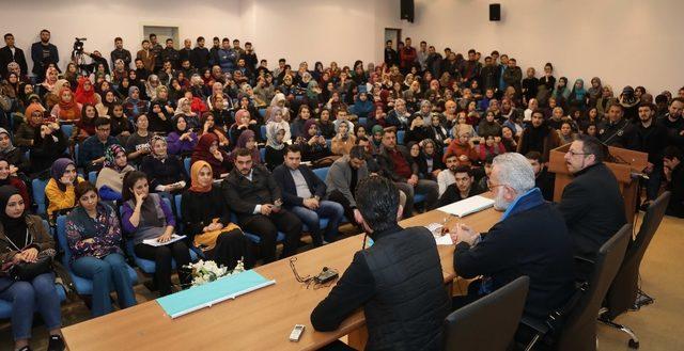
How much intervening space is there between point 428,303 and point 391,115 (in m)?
7.47

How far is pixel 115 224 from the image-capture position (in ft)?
13.7

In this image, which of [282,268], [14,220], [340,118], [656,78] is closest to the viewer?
[282,268]

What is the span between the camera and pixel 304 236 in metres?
6.02

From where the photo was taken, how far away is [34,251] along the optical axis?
3.79 metres

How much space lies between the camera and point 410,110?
10.3 meters

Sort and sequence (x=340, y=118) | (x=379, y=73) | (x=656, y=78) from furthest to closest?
(x=379, y=73) → (x=656, y=78) → (x=340, y=118)

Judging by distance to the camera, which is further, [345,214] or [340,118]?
[340,118]

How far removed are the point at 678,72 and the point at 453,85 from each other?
4.87 metres

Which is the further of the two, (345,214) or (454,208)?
(345,214)

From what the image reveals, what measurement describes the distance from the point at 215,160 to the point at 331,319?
4440mm

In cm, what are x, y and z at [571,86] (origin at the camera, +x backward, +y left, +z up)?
(-1306, -563, 218)

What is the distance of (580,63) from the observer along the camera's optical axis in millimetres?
12930

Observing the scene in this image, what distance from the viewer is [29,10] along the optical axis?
11.2 metres

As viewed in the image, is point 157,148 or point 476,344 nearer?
point 476,344

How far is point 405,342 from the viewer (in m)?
2.19

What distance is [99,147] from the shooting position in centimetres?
637

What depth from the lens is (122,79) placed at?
408 inches

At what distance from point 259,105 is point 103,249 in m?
6.86

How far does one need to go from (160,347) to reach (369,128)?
7.48 meters

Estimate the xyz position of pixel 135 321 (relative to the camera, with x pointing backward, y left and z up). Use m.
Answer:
(-2.50, 0.97, -0.69)

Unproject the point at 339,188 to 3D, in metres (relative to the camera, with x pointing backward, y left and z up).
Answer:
(-5.84, 0.03, -0.14)

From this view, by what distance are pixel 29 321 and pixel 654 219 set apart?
4.11 metres
